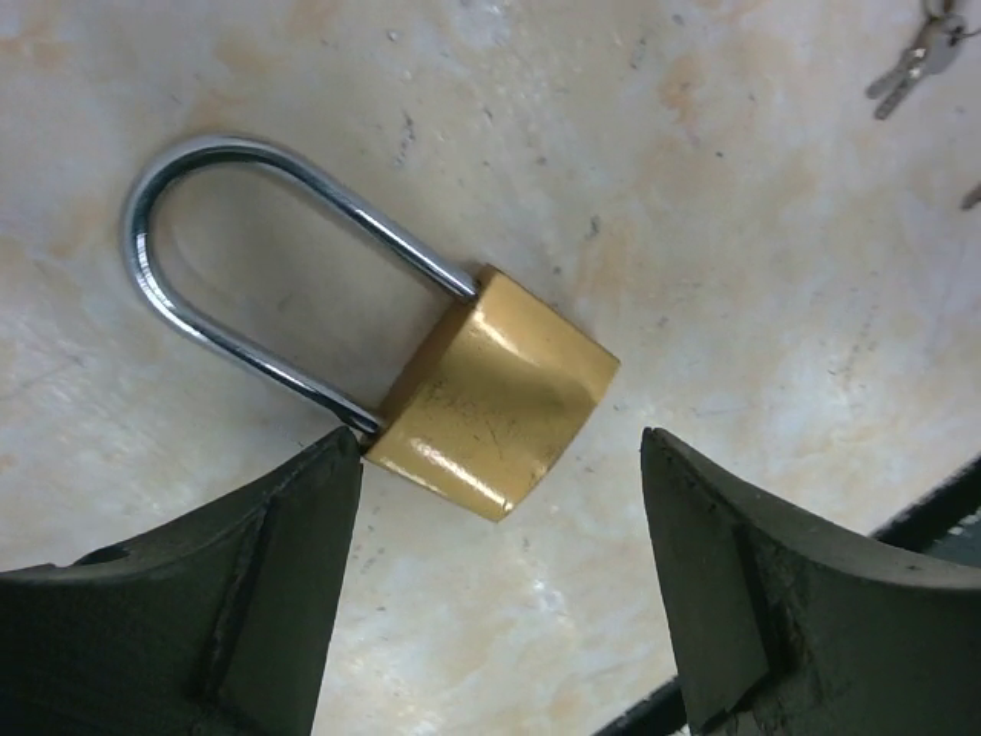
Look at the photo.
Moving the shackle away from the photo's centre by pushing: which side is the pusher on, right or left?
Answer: right
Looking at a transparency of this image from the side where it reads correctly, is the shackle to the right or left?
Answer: left
